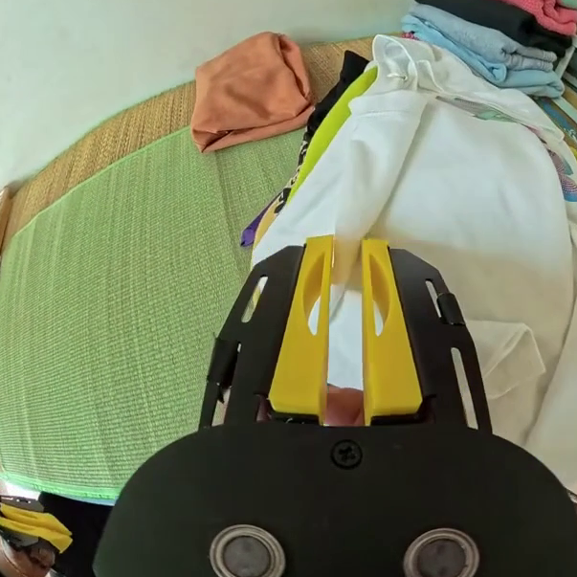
Depth order question: does the spot at <140, 140> come after the spot at <202, 97> going away from the camera?
yes

What is the true 3D distance from the spot at <542, 91> to the spot at <140, 140>?
~96.3 cm

I'd like to know which is nearer the camera: the spot at <379, 396> or the spot at <432, 34>.
The spot at <379, 396> is the nearer one.

What depth does the camera see the spot at <185, 77> at?
It's about 62.2 cm away.

Is the spot at <359, 474> nearer to the point the photo was taken from than the spot at <542, 91>?
yes

